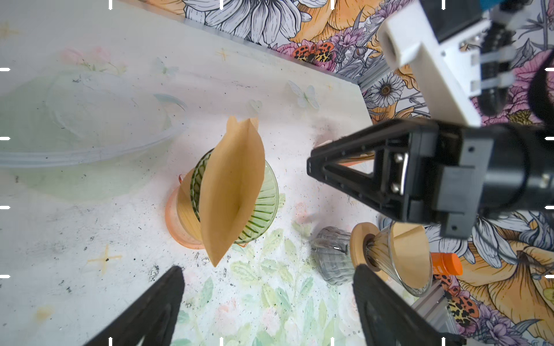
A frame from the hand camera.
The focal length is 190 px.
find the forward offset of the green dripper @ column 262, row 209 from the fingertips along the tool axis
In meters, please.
approx. 0.108 m

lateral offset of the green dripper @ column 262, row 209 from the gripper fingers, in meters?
left: 0.007 m

